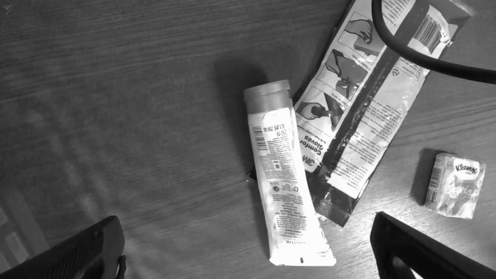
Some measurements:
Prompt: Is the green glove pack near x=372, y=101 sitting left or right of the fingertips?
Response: The answer is right.

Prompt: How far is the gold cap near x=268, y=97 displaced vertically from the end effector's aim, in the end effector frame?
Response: Approximately 0.003 m up.

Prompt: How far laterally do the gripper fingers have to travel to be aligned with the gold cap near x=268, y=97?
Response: Just about 0.019 m to the right.

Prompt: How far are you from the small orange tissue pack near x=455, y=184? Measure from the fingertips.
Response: Looks like 0.339 m.

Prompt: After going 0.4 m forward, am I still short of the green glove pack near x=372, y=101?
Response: no

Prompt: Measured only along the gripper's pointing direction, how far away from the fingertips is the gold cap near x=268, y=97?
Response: 0.163 m forward.

